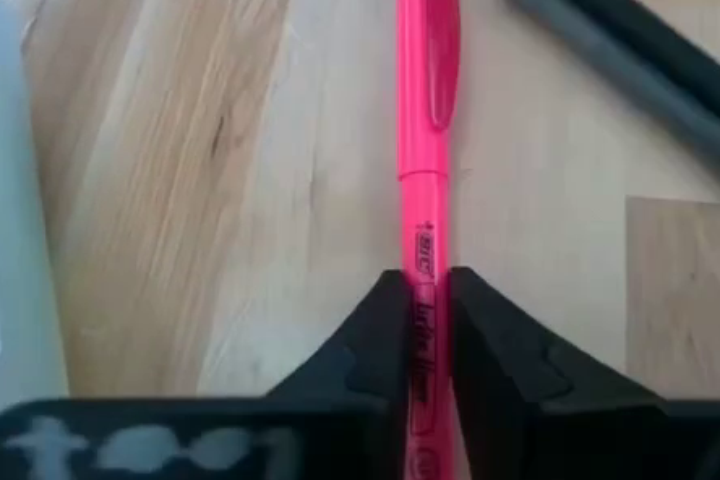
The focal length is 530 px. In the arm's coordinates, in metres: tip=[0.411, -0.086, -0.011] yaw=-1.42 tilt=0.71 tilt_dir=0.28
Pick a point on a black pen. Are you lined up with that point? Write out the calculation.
Black pen: pixel (677, 65)
Where the gripper would land if lowered straight down: (435, 298)
Offset right in the picture ~ 0.050 m
Offset up in the picture ~ 0.043 m
Picture right, in the arm's axes = (cos(yaw), sin(yaw)) = (cos(-1.42), sin(-1.42)) = (0.150, -0.989)
Picture up, in the arm's axes = (-sin(yaw), cos(yaw)) = (0.989, 0.150)
Move = offset right * picture right + offset up * picture up = 0.050 * (0.150, -0.989) + 0.043 * (0.989, 0.150) = (0.050, -0.043) m
Target = tip + move = (0.411, -0.086) + (0.050, -0.043) = (0.461, -0.129) m
Distance to move = sqrt(0.050**2 + (-0.043)**2) = 0.066 m
Lined up (within 0.02 m)? 0.066 >= 0.02, so no
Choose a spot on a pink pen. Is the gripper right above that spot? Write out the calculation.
Pink pen: pixel (427, 104)
Where the gripper would land if lowered straight down: (435, 298)
Offset right in the picture ~ -0.001 m
Offset up in the picture ~ 0.036 m
Picture right, in the arm's axes = (cos(yaw), sin(yaw)) = (cos(-1.42), sin(-1.42)) = (0.150, -0.989)
Picture up, in the arm's axes = (-sin(yaw), cos(yaw)) = (0.989, 0.150)
Move = offset right * picture right + offset up * picture up = -0.001 * (0.150, -0.989) + 0.036 * (0.989, 0.150) = (0.035, 0.006) m
Target = tip + move = (0.411, -0.086) + (0.035, 0.006) = (0.446, -0.080) m
Distance to move = sqrt(0.035**2 + 0.006**2) = 0.036 m
Lined up (within 0.02 m)? 0.036 >= 0.02, so no
